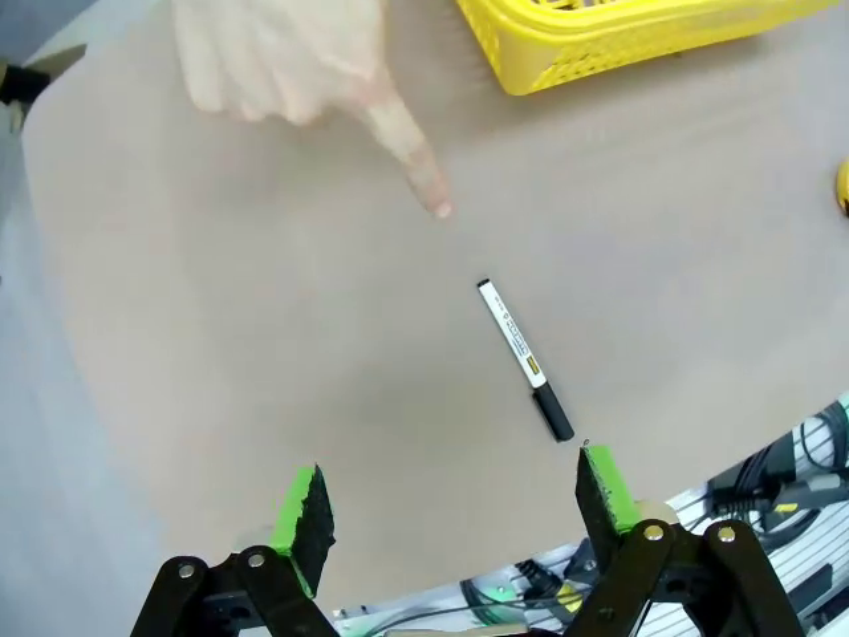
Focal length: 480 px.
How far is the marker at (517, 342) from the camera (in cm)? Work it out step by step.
Real size ≈ 13.6 cm
Edge pixels: (486, 280), (566, 439)
Size in the image = √((566 - 486)² + (439 - 280)²) = 178 px
Distance = focal length · real size / size in the image = 480 · 13.6 / 178 = 36.7 cm
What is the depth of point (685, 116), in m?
0.325
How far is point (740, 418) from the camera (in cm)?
35.1
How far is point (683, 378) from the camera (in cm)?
35.0
